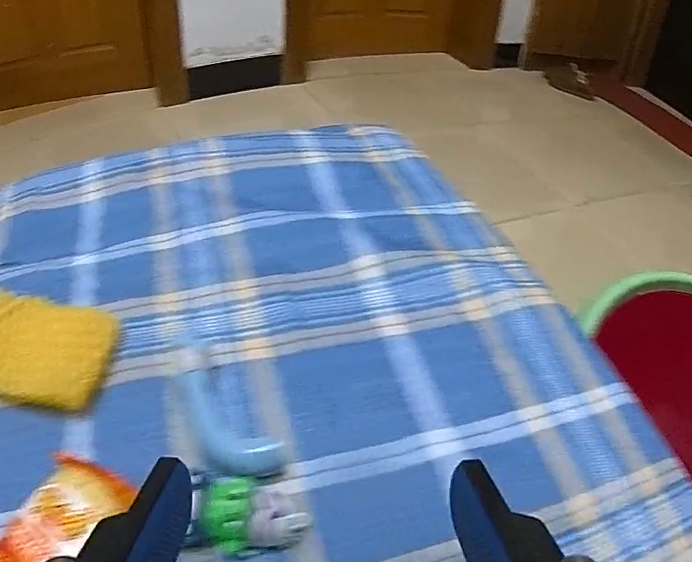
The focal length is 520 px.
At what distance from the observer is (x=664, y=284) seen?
318 millimetres

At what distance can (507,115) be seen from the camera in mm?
1783

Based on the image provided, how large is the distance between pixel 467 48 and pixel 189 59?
4.064 feet

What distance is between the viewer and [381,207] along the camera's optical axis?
31.7 centimetres

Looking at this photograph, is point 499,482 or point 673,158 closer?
point 499,482

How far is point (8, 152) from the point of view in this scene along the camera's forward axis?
144.6 centimetres

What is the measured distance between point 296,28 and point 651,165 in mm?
1389

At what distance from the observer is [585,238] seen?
1.265 meters

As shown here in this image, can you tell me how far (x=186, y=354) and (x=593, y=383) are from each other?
0.190 m

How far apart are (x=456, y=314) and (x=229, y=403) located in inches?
4.73

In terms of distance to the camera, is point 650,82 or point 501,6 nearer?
point 501,6

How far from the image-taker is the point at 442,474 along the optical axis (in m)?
0.192

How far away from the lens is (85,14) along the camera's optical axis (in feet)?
4.969

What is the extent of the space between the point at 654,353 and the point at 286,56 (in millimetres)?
1706

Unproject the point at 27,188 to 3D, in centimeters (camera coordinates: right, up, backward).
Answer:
(-21.6, 6.9, -30.3)

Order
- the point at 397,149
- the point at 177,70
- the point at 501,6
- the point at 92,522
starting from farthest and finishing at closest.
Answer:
the point at 501,6, the point at 177,70, the point at 397,149, the point at 92,522

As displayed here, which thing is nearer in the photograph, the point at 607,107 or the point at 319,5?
the point at 319,5

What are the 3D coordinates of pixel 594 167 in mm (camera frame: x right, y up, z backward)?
(829, 396, -1572)

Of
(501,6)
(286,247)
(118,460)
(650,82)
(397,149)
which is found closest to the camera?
(118,460)

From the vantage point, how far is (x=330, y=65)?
1.988 m

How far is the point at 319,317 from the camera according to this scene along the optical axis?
24.9cm

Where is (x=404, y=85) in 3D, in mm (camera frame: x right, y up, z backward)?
(225, 756, -1887)

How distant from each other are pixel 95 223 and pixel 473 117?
1655 millimetres
